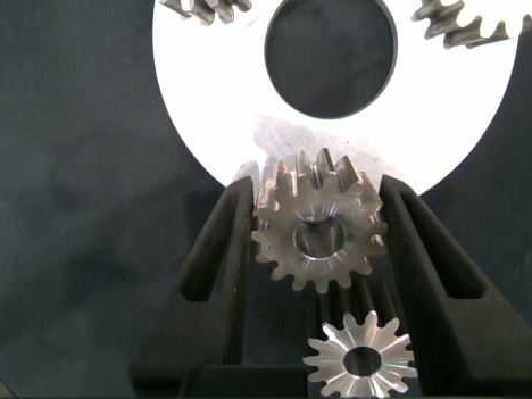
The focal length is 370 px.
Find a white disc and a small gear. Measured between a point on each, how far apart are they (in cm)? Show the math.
White disc: at (410, 135), depth ~ 14.8 cm
Small gear: at (319, 231), depth ~ 11.1 cm
Offset across the image ~ 5.4 cm
Depth offset = 14.8 - 11.1 = 3.7 cm
Straight-line distance = sqrt(offset across the image**2 + depth offset**2) = sqrt(5.4**2 + 3.7**2) = 6.5 cm
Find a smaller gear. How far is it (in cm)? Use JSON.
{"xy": [363, 359], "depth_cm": 15.7}
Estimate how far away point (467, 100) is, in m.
0.143
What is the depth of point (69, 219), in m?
0.177
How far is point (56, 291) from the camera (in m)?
0.190
